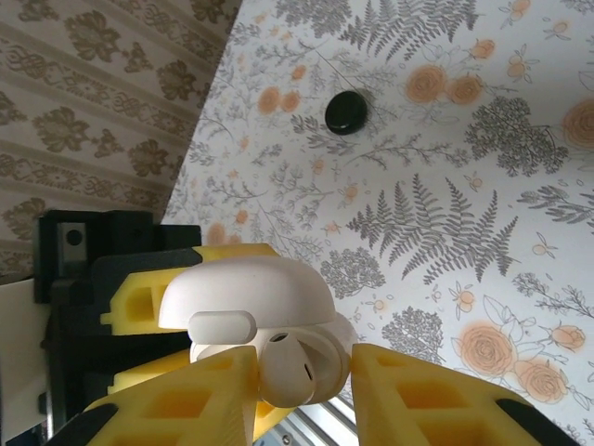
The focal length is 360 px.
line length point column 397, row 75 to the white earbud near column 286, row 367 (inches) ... 14.6
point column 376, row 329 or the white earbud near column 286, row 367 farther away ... point column 376, row 329
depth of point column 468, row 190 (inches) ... 12.6
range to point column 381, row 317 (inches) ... 13.8
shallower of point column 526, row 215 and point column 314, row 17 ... point column 526, row 215
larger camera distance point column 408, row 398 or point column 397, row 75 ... point column 397, row 75
